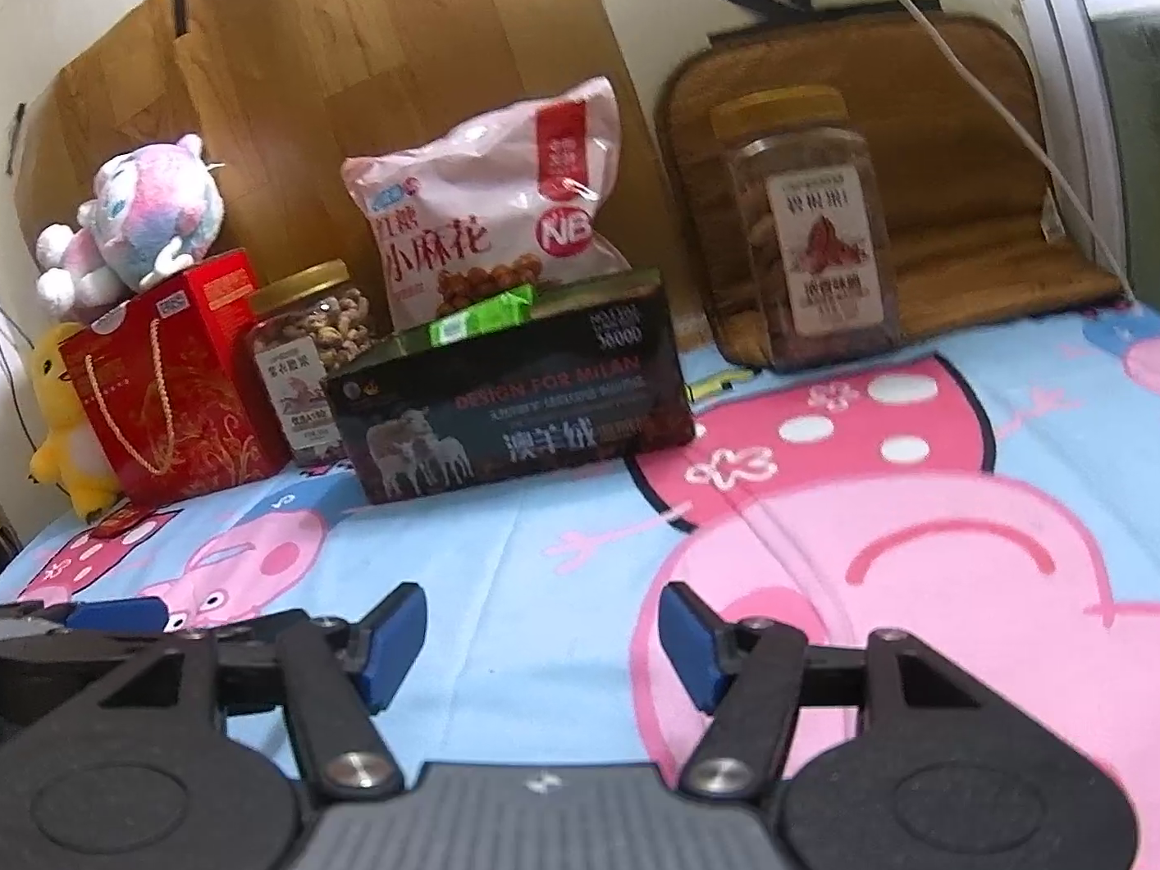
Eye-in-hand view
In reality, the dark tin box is 7.5 cm wide.
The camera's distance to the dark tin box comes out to 29.4 cm.
